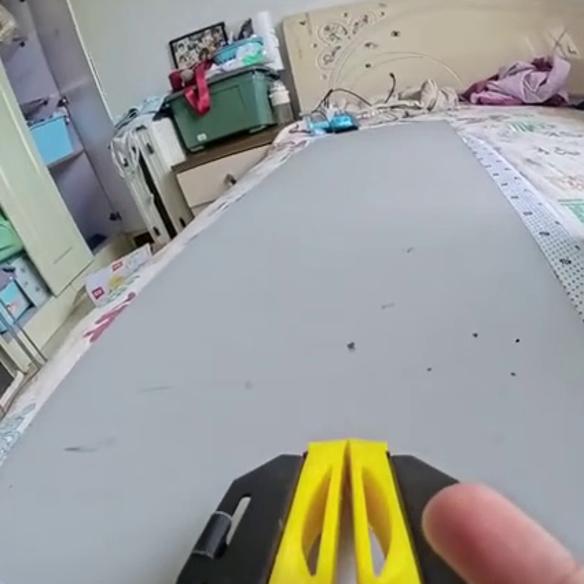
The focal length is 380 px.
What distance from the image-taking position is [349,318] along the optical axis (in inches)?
13.89

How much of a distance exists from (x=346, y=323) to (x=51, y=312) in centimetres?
296.3

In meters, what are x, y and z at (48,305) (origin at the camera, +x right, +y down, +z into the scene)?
(-1.797, -0.031, 2.652)

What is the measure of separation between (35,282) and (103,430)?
2866 mm

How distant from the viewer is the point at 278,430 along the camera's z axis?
0.255 m

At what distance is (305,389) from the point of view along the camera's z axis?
284 millimetres

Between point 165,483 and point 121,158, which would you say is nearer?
point 165,483

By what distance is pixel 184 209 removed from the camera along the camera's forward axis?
2.575 metres

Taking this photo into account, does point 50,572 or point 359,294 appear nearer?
point 50,572

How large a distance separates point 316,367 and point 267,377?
0.138 feet

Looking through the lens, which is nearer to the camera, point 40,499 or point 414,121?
point 40,499

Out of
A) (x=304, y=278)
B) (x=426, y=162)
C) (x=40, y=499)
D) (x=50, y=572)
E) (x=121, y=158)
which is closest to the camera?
(x=50, y=572)

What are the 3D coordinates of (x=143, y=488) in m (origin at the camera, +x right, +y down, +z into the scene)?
(-0.114, 0.133, 0.247)

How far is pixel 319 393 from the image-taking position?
27.6cm

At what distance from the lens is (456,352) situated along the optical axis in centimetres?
27.3

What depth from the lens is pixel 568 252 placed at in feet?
1.251

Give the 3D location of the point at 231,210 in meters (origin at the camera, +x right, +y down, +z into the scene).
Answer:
(-0.137, -0.187, 0.899)

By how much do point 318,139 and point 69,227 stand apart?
213.2 centimetres

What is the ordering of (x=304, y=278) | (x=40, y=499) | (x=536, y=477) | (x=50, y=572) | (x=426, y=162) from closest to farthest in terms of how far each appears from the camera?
1. (x=536, y=477)
2. (x=50, y=572)
3. (x=40, y=499)
4. (x=304, y=278)
5. (x=426, y=162)

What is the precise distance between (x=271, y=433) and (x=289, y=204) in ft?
1.986

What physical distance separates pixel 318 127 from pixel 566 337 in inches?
75.56

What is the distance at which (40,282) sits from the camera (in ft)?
8.731

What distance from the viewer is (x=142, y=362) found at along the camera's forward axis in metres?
0.413
